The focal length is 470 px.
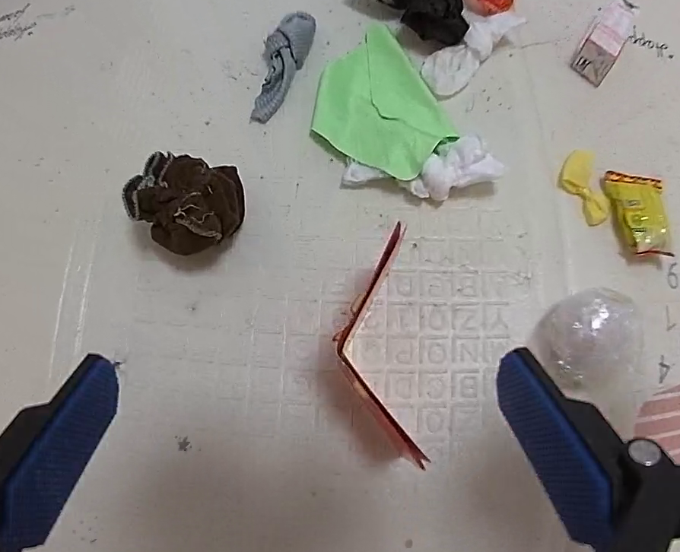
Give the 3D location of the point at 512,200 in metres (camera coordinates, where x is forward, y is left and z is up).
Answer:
(0.362, -0.142, 0.059)

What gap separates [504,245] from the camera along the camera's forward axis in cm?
35.1

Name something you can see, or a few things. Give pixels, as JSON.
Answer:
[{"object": "red envelope", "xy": [344, 344]}]

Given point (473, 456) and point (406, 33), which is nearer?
point (473, 456)

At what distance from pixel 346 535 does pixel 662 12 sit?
0.695 m

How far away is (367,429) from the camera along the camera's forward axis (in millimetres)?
312

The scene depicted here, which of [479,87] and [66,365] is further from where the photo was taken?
[479,87]

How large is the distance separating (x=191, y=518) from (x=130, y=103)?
359 millimetres

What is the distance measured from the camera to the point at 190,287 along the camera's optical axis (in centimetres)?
33.7

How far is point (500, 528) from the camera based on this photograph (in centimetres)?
29.1

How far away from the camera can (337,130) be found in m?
0.367

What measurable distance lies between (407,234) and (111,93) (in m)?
0.306

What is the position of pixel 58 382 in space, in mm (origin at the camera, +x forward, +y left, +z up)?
(310, 215, -89)

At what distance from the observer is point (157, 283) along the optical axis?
0.337 metres

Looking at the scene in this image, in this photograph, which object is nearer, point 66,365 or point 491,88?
point 66,365

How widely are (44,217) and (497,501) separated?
431mm

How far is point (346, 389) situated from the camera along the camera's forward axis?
320 mm

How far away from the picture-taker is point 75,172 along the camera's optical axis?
361 mm
